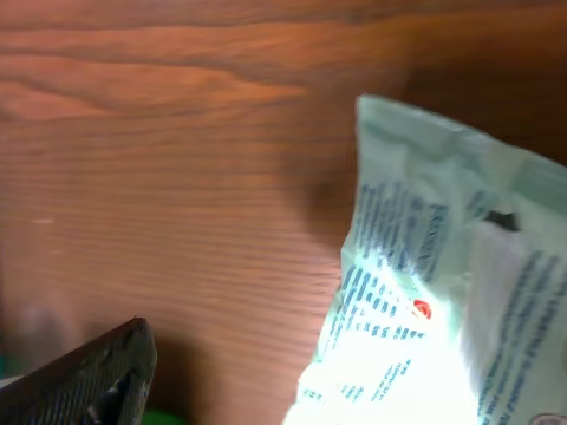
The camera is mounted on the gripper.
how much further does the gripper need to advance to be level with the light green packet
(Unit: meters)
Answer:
0.005 m
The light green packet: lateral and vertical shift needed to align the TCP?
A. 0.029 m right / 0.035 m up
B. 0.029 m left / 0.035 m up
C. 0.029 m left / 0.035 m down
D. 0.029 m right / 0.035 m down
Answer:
A. 0.029 m right / 0.035 m up
